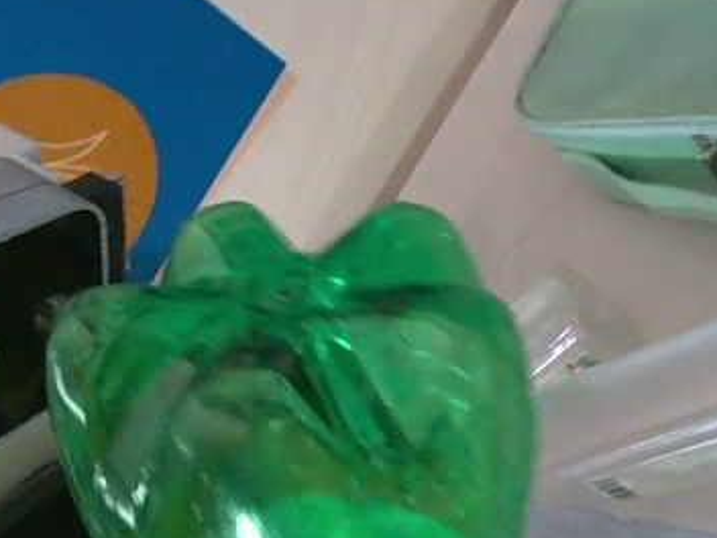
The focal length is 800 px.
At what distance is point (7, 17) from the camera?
61.8 centimetres

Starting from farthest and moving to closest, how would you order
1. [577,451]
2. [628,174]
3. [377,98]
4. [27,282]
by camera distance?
[377,98]
[628,174]
[577,451]
[27,282]

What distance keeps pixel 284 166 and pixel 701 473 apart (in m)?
0.482

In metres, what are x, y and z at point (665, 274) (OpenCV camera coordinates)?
(0.173, 0.003, 0.444)

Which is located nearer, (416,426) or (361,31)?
(416,426)

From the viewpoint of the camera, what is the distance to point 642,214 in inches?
18.97

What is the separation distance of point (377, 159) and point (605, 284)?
351mm

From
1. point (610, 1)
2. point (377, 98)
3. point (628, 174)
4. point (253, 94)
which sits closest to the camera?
point (628, 174)

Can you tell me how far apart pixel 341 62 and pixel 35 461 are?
0.627m

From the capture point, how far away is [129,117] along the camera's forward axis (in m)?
0.671

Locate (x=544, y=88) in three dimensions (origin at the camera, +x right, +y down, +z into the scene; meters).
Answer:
(0.108, -0.103, 0.465)

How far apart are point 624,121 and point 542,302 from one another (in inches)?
4.07

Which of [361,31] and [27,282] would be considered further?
[361,31]

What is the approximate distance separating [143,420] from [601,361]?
33.5 cm

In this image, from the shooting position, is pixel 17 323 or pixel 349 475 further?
pixel 17 323

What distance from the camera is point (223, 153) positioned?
0.713 metres

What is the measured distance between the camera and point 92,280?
6.04 inches

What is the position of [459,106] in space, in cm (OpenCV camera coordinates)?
(9.0, -14.2, 71.8)

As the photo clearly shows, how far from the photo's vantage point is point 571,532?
1.161ft

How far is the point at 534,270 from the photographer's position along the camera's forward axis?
0.532 m

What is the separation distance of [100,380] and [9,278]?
0.045 m

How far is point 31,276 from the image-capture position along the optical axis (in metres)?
0.141

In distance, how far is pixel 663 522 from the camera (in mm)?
365
